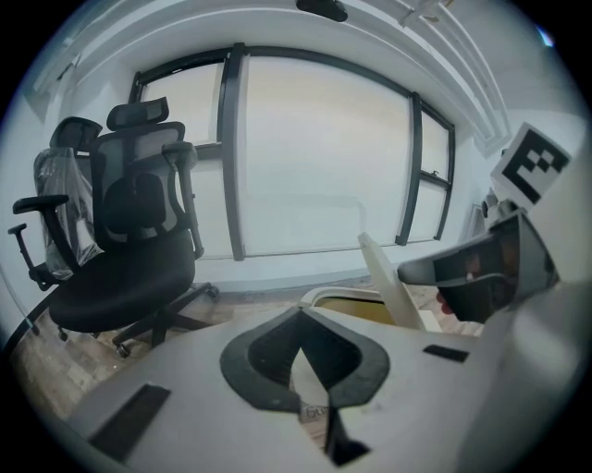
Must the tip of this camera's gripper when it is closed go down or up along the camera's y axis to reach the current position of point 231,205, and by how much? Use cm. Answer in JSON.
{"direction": "up", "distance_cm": 26.5}

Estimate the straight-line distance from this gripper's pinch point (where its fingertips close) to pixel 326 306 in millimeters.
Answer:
245

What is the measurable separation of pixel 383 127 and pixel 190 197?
5.064ft

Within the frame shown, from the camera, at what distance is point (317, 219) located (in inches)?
45.01

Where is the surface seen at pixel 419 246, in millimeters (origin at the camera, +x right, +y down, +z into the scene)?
(1490, 121, 1391)

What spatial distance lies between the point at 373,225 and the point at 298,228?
76.1 cm

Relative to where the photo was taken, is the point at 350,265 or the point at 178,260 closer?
the point at 178,260

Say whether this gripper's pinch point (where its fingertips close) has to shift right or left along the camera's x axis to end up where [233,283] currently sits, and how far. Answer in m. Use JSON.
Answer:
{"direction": "left", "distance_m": 0.417}

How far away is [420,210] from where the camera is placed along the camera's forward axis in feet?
4.441

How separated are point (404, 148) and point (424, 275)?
5.422 feet

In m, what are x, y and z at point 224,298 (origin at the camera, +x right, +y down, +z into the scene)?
(-0.463, 0.394, 0.775)

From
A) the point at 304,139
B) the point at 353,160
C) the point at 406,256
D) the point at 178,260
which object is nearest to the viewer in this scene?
the point at 178,260

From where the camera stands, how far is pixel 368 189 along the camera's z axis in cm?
114.5

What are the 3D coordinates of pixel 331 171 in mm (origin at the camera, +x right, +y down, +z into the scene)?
(266, -516, 1028)

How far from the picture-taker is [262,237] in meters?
1.103

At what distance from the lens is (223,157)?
30.36 inches

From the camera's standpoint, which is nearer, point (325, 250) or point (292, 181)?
point (292, 181)

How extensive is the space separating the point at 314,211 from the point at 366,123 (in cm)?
91.5

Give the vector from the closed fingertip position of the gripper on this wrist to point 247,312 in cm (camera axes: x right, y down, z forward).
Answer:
(-29.1, 37.5, 58.9)

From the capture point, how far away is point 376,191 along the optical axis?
1169 millimetres

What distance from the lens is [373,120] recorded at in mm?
928

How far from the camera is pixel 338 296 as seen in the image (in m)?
0.329

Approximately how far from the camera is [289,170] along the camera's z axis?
0.967m

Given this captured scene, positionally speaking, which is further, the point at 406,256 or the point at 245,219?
the point at 406,256

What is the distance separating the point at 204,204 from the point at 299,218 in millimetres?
734

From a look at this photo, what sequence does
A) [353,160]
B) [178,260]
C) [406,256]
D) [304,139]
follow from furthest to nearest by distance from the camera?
[406,256], [353,160], [304,139], [178,260]

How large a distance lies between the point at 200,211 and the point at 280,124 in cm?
87.1
